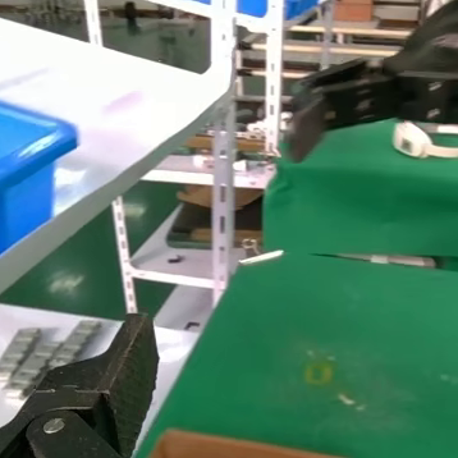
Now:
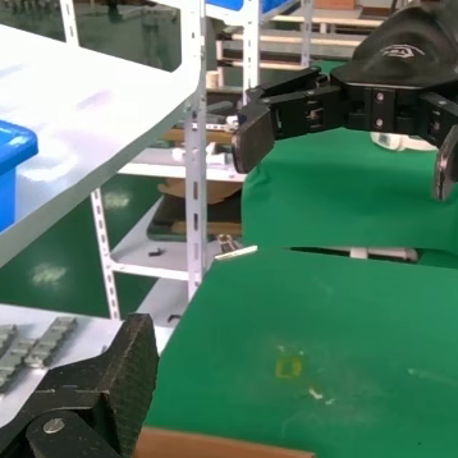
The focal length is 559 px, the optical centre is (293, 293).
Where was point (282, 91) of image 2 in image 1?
[332, 81]
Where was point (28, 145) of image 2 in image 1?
[69, 138]
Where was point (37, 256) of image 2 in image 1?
[57, 263]
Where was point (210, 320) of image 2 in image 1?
[237, 324]
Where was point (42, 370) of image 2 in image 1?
hidden
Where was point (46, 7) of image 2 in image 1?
[67, 19]
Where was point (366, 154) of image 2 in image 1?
[388, 160]
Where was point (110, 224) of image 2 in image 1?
[130, 231]
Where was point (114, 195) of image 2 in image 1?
[132, 203]
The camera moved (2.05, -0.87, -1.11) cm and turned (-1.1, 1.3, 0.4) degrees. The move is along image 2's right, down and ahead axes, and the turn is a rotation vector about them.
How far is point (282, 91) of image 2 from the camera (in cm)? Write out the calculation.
In image 1: (332, 81)
Lens distortion: small
Corrected for the turn = (332, 81) rotated by (1.1, -1.3, -0.4) degrees = (318, 69)
Disparity in x = 318 - 282 = 36 px
Pixels from centre = 318 - 293 = 25 px
Depth = (focal length * move right - pixels from centre * move ahead) / disparity = (559 * 2.05 - 25 * (-1.11)) / 36 = (1145.95 - (-27.75)) / 36 = 1173.7 / 36 = 32.6 cm
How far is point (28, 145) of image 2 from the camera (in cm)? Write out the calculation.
In image 1: (69, 138)
Lens distortion: small
Corrected for the turn = (69, 138) rotated by (1.1, -1.3, -0.4) degrees = (52, 126)
Disparity in x = 52 - 28 = 24 px
Pixels from centre = 52 - 293 = -241 px
Depth = (focal length * move right - pixels from centre * move ahead) / disparity = (559 * 2.05 - (-241) * (-1.11)) / 24 = (1145.95 - 267.51) / 24 = 878.44 / 24 = 36.6 cm
